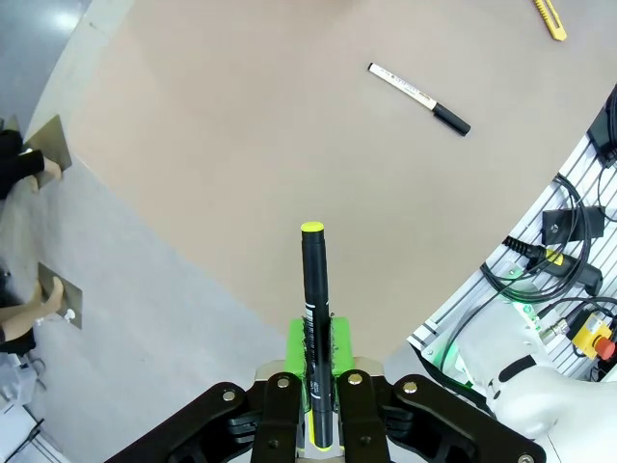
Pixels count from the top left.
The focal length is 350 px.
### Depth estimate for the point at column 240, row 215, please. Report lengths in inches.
17.2 in

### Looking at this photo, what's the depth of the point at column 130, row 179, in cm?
44.4 cm

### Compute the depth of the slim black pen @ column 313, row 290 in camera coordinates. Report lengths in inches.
5.3 in

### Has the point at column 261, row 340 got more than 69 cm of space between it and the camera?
Yes

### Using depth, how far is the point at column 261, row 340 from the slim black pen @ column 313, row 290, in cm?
143.8 cm

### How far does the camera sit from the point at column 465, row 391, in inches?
21.4 in

